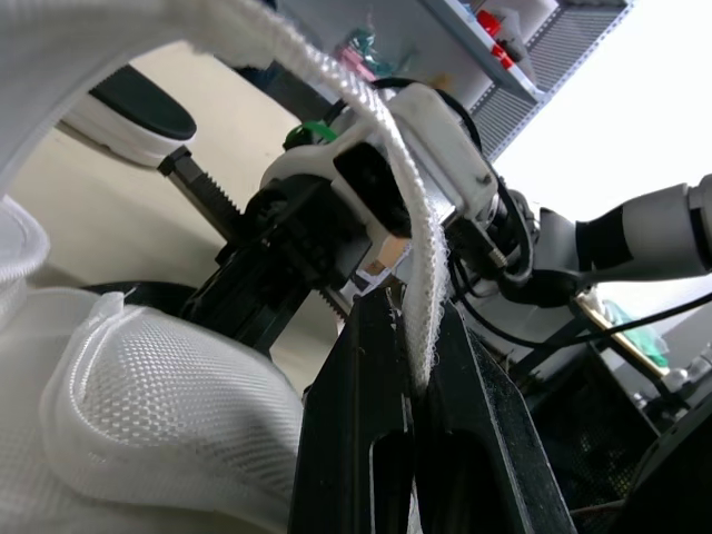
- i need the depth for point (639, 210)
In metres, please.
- About 0.305 metres from the camera.
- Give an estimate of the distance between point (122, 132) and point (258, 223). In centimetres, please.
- Close to 14.1 centimetres.
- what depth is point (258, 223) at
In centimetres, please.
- Roughly 19.1 centimetres from the viewpoint.
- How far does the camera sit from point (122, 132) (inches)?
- Around 10.5 inches.
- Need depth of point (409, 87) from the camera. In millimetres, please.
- The depth is 142 millimetres.
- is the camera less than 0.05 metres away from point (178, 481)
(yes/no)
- No
